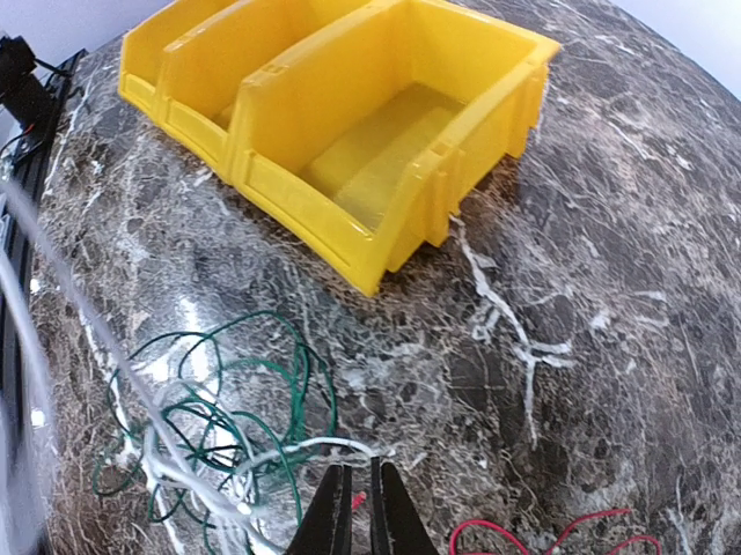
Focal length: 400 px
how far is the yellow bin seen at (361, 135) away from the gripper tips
Approximately 9.2 inches.
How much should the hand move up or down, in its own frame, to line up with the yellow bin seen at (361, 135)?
Up by 2.5 inches.
